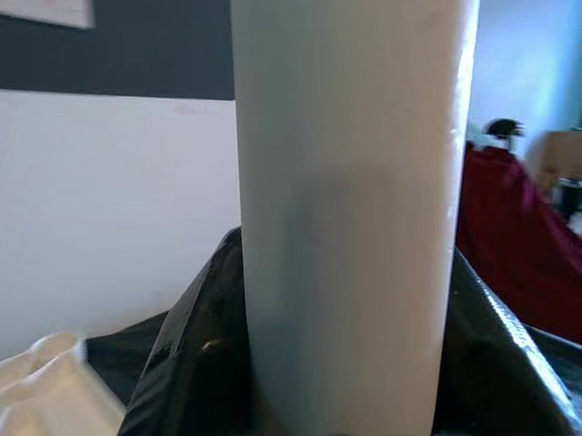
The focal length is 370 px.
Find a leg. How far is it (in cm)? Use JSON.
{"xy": [350, 208], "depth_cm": 5.4}
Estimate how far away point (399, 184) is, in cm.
5.4
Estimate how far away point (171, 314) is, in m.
0.067
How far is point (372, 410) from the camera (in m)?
0.056
